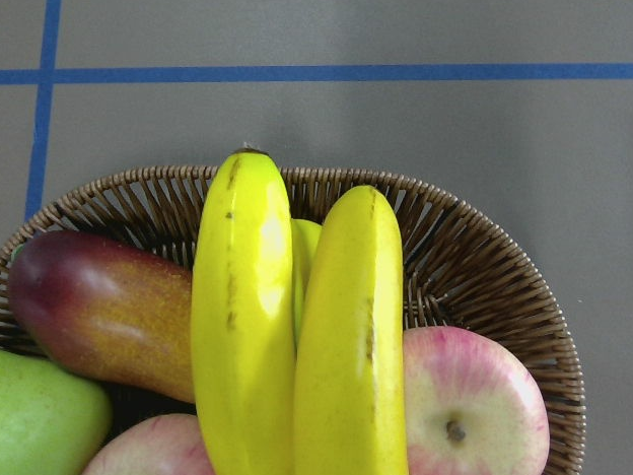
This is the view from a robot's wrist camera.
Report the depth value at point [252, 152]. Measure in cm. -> About 20.2 centimeters from the camera.
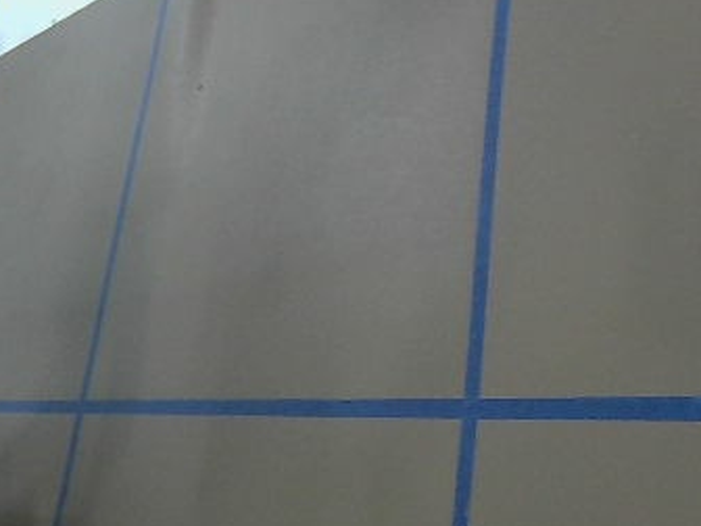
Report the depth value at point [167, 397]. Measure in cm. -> About 68.2 centimeters from the camera.
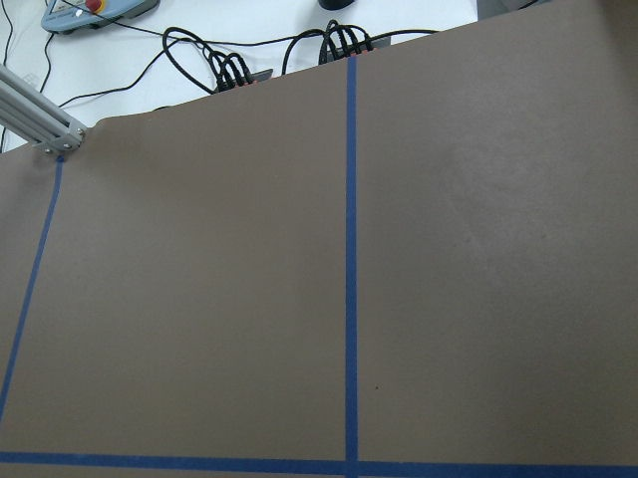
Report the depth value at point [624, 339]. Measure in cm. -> About 31.2 centimeters from the camera.
